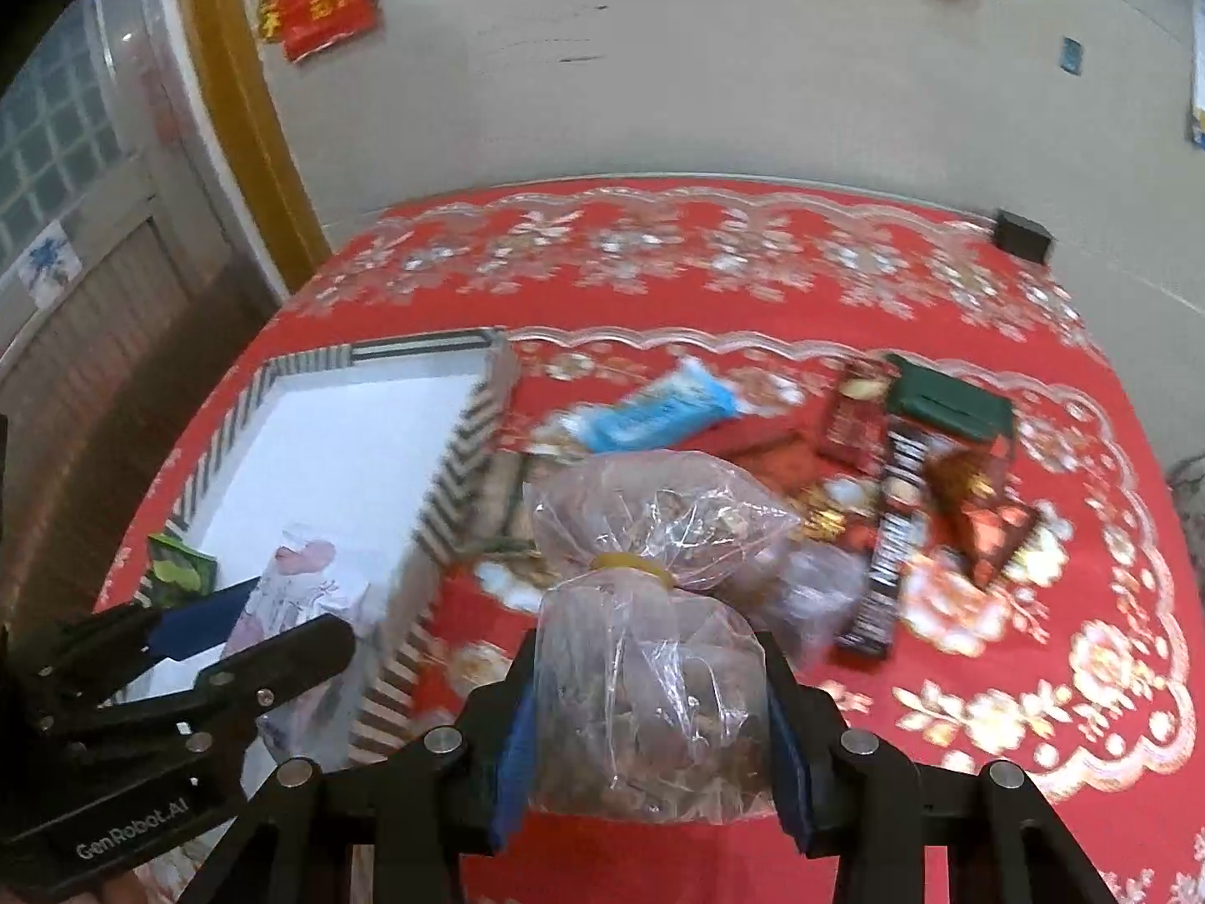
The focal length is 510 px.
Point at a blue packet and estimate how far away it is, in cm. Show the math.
Position in the image: (688, 397)
Edge pixels: (585, 447), (720, 381)
Span in the image = sqrt((720 - 585)^2 + (447 - 381)^2) = 150 px
Actual span: about 8.1 cm
Depth = focal length * actual span / span in the image = 510 * 8.1 / 150 = 27.5 cm
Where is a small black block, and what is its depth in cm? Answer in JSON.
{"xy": [1017, 236], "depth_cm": 37.5}
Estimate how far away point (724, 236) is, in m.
0.401
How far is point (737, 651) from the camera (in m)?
0.102
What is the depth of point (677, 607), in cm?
10.4
